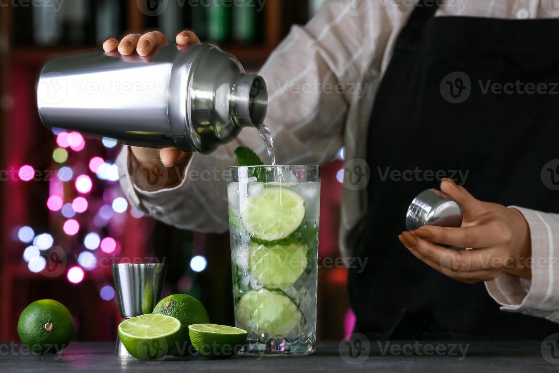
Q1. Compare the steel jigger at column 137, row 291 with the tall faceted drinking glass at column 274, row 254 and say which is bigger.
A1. the tall faceted drinking glass

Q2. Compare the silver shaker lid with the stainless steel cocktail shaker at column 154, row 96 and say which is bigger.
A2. the stainless steel cocktail shaker

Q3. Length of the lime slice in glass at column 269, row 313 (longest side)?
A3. roughly 5.3 cm

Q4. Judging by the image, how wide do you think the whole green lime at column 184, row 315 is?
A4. roughly 4.8 cm

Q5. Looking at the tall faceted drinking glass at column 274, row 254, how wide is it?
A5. roughly 6.7 cm

